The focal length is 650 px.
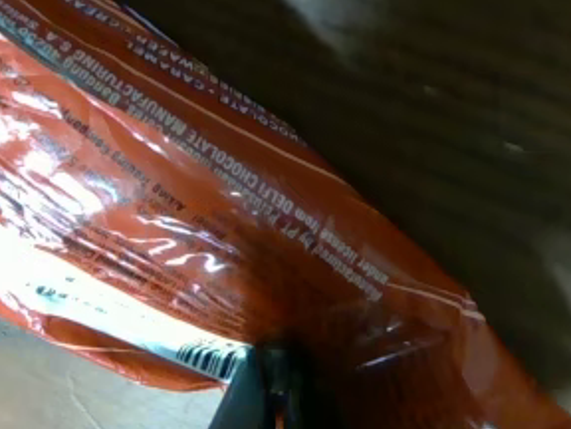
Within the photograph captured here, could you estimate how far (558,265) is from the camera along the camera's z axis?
0.093 meters

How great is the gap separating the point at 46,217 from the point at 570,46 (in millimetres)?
69

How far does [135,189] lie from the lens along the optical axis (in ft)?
0.262

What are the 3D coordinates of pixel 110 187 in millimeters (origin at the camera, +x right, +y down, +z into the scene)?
(-22, -3, 80)

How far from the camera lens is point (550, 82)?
0.080 m

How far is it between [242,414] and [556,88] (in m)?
0.055

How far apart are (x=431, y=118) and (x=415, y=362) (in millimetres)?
33

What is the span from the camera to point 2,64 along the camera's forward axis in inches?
2.92

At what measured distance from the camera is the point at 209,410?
0.123 metres

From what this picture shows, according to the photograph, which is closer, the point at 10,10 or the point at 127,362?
the point at 10,10

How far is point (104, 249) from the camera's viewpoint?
0.084 m

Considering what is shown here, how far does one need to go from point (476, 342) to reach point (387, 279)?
1.6 cm

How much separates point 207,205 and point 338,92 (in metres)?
0.023

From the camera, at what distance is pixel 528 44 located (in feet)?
0.255

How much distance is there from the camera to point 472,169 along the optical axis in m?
0.087

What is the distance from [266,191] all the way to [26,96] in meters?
0.031

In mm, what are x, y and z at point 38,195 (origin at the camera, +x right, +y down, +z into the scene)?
(-32, -2, 82)

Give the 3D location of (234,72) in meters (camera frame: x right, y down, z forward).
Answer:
(-0.007, -0.019, 0.087)

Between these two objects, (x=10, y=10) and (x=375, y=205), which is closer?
(x=10, y=10)

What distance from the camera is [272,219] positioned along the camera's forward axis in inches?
3.20
